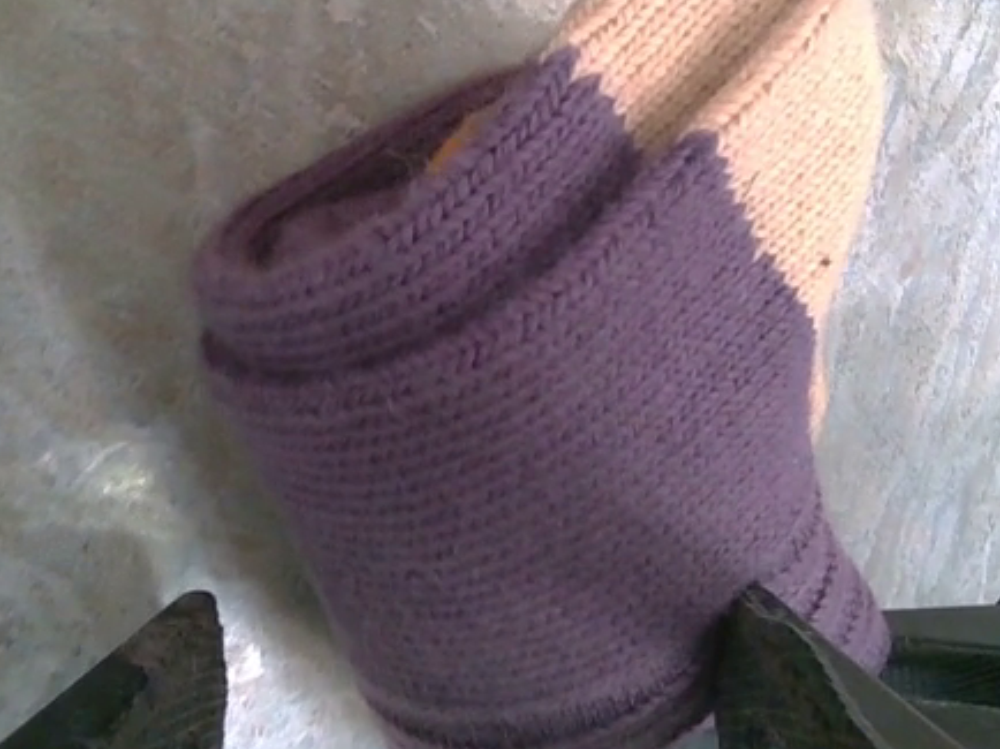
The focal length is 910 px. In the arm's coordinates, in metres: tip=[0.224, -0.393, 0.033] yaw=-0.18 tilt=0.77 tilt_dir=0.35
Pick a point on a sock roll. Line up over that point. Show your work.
Sock roll: pixel (531, 464)
Where the gripper would land: (470, 638)
Gap right in the picture ≈ -0.005 m (measured in the arm's xy plane; from this camera angle, the point appears right of the landing spot)
Gap up in the picture ≈ 0.022 m
Picture right, in the arm's axes = (cos(yaw), sin(yaw)) = (cos(-0.18), sin(-0.18)) = (0.984, -0.179)
Picture up, in the arm's axes = (-sin(yaw), cos(yaw)) = (0.179, 0.984)
Move = gap right * picture right + gap up * picture up = -0.005 * (0.984, -0.179) + 0.022 * (0.179, 0.984) = (-0.001, 0.023) m
New position = tip + move = (0.224, -0.393) + (-0.001, 0.023) = (0.223, -0.370) m
Distance to move = sqrt((-0.001)^2 + 0.023^2) = 0.023 m
Lined up already (within 0.02 m)? 0.023 >= 0.02, so no
